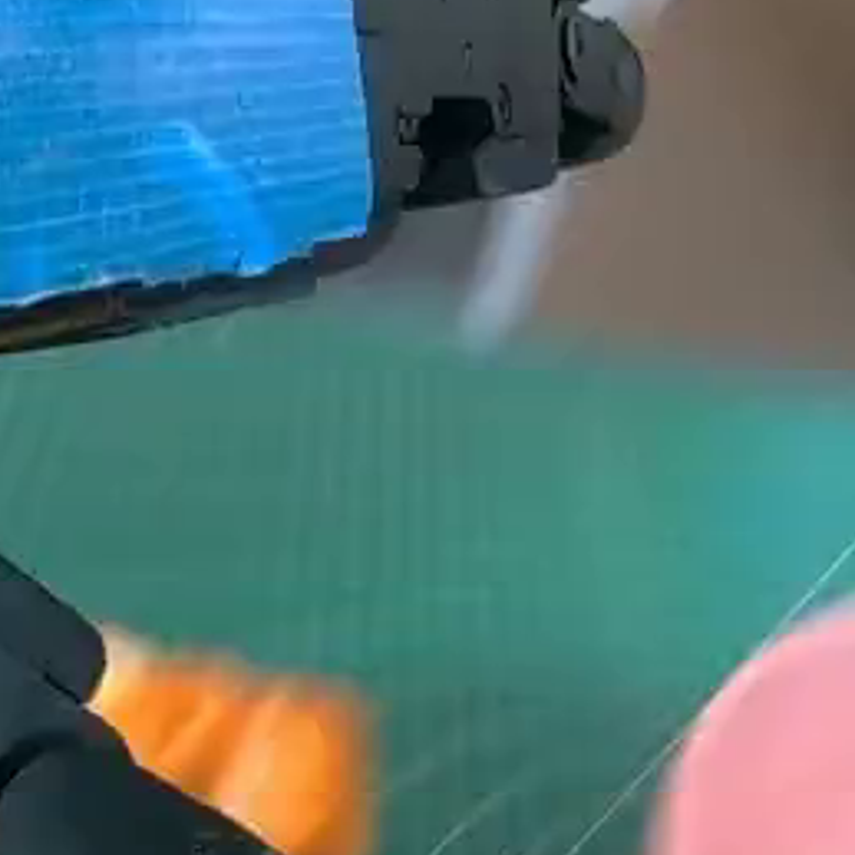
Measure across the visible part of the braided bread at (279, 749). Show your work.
Real size ≈ 8.4 cm
Edge pixels: (107, 628), (375, 816)
Size in the image = √((375 − 107)² + (816 − 628)²) = 327 px
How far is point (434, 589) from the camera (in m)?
0.362
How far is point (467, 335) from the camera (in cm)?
45.1
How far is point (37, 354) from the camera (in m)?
0.402
